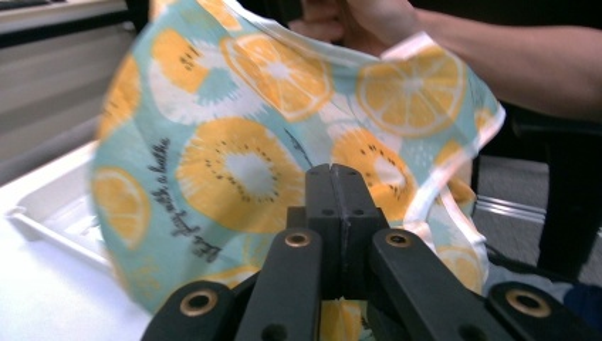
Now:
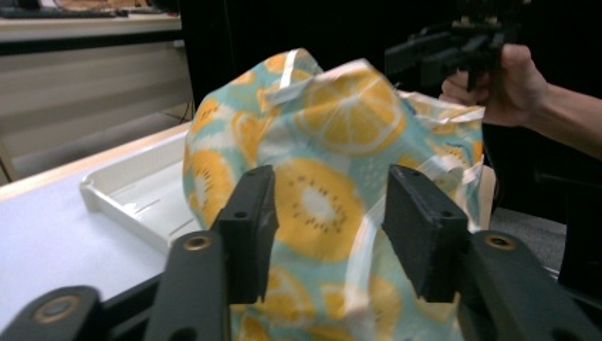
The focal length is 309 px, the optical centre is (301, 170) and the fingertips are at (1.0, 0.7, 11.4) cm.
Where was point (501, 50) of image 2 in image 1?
out of view
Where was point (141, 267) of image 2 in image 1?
[94, 300]
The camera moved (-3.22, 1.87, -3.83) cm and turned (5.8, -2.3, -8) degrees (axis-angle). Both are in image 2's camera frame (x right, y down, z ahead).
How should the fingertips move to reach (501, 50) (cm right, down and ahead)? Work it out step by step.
Match in image 1: out of view, so can't triangulate
Depth by eye ~ 27.4 cm
Right of the camera ~ 18.0 cm
Down from the camera ~ -10.8 cm
From the fingertips = (right, down, depth) - fingertips = (18.0, -10.8, 27.4) - (1.0, 0.7, 11.4) = (17.0, -11.5, 16.0) cm
Is that point where the fingertips would close? no
